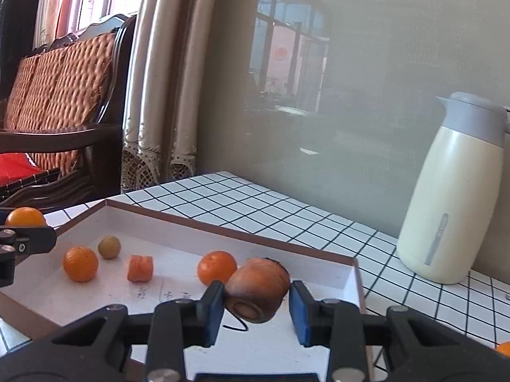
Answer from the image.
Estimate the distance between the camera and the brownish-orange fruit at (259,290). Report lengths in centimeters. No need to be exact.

13

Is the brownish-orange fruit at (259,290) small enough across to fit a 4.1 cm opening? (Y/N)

Y

